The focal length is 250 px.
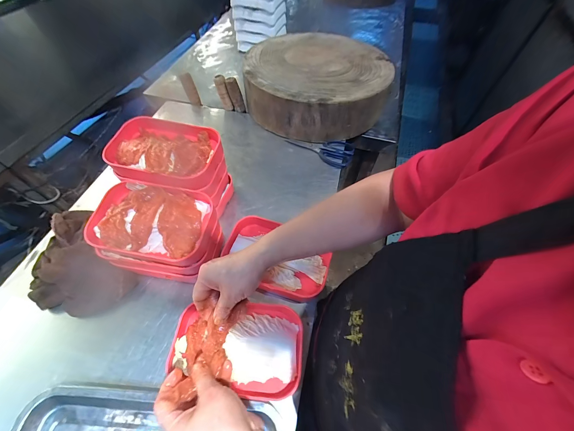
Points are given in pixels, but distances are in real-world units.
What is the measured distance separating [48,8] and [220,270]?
1460 mm

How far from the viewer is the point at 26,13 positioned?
40.04 inches

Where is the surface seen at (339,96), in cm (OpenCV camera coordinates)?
(11.8, -26.7, 55.8)

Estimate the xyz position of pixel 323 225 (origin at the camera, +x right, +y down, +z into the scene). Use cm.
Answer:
(4.8, 1.3, 33.2)

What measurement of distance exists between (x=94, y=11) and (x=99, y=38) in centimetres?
11.3

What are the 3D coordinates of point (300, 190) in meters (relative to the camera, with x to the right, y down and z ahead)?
(0.032, -0.057, 0.565)

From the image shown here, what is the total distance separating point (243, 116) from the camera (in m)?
0.68

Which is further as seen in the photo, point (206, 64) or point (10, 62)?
point (10, 62)

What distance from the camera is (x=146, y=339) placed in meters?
0.40

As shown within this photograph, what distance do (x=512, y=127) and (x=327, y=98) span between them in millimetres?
421

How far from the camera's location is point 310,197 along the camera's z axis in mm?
555

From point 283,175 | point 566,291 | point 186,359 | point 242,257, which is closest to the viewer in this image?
point 566,291

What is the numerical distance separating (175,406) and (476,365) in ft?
0.93

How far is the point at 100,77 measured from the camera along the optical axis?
1.25 metres

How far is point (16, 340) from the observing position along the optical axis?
39.7cm

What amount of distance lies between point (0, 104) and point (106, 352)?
131.3 centimetres

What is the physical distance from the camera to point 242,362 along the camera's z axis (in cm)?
36.0

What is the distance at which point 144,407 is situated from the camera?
1.115ft

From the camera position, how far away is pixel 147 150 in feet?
1.39

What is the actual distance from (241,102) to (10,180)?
0.86m

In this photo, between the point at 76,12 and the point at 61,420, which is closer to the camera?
the point at 61,420

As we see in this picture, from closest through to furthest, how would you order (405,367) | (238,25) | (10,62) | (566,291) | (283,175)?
(566,291) → (405,367) → (283,175) → (238,25) → (10,62)

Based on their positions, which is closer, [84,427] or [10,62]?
[84,427]
